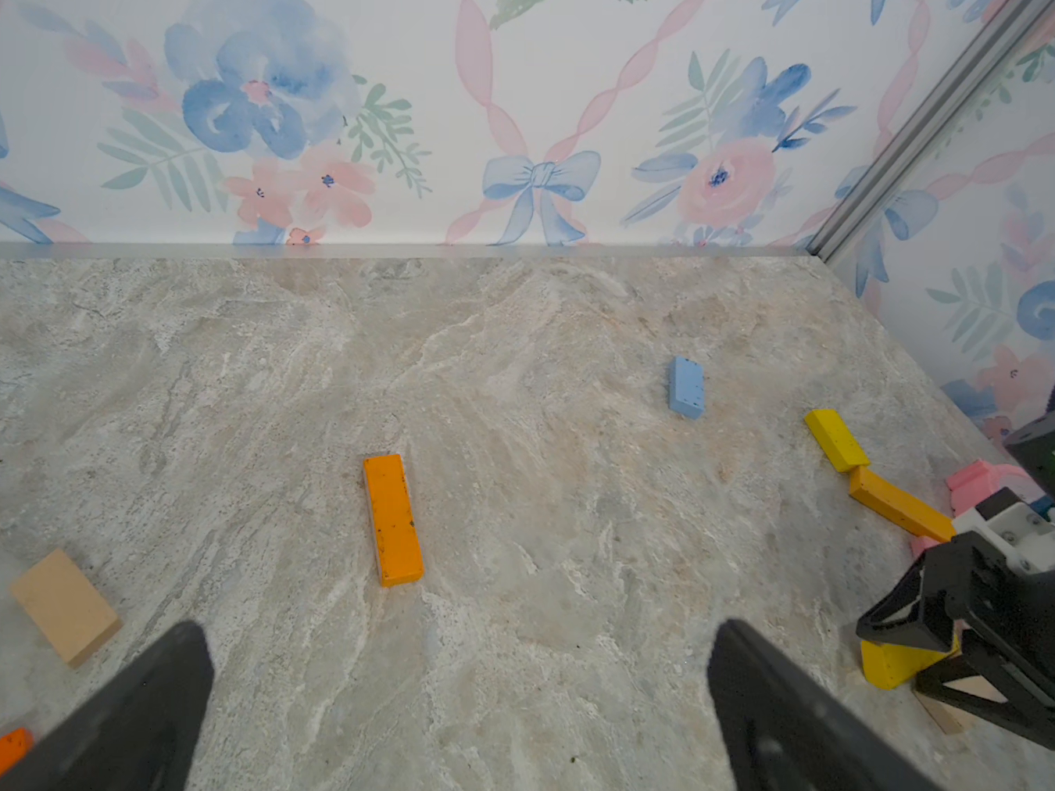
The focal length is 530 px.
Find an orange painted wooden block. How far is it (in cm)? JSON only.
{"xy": [398, 554], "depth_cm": 35.4}
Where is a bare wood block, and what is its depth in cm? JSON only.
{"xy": [55, 593], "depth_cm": 30.1}
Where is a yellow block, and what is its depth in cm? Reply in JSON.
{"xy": [831, 434], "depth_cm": 52.0}
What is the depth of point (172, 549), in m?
0.340
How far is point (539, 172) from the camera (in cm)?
59.0
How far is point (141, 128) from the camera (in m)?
0.452
